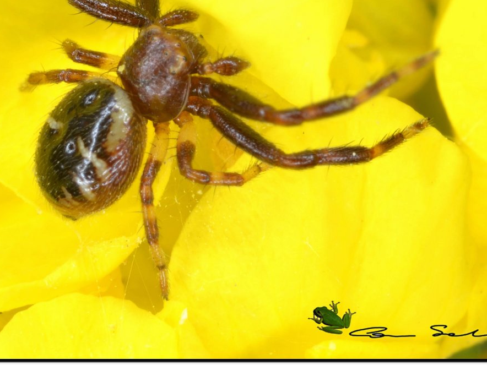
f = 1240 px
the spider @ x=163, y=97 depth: 4.0 centimetres
